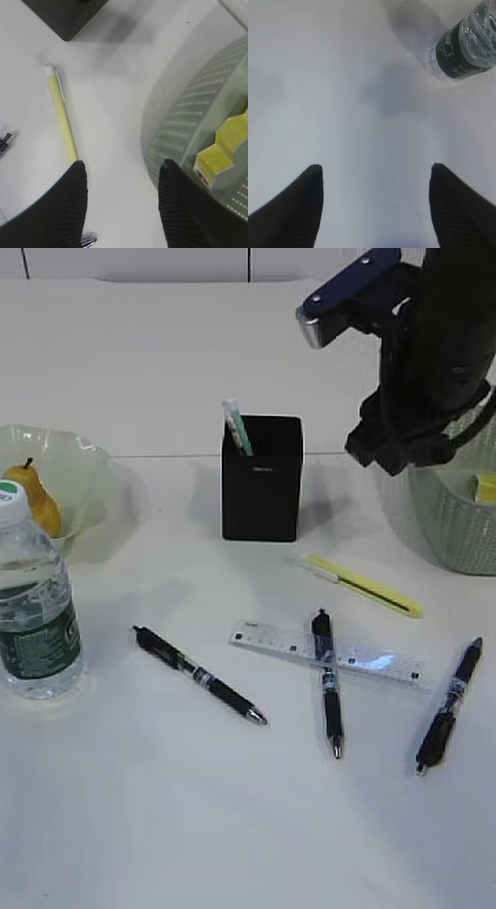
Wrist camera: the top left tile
The distance from the gripper fingertips to the waste paper at pixel 229,142 is what? about 22.8 cm
